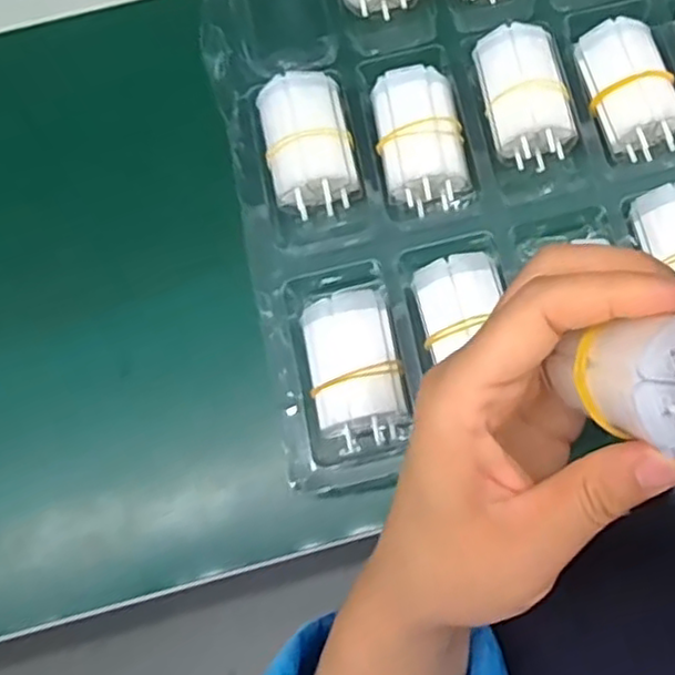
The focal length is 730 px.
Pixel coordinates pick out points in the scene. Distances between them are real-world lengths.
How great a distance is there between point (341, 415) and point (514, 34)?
0.612 ft

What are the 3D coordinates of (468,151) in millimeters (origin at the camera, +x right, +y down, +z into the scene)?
(62, -88, 327)

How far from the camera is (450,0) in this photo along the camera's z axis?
0.341m

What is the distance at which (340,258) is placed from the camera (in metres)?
0.348

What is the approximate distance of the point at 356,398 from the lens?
0.305 metres

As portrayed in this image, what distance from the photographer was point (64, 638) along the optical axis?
94.9cm

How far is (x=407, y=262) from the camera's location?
1.082 feet

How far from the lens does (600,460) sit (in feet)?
0.648

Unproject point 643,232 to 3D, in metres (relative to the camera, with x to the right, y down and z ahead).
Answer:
(0.136, -0.047, 0.297)

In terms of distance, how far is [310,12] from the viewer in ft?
1.230

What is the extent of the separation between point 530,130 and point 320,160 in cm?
9.5

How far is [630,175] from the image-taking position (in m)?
0.319

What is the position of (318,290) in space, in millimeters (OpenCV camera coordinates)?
(-5, -25, 353)

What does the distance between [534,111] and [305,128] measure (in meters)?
0.104

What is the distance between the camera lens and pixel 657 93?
29.4cm
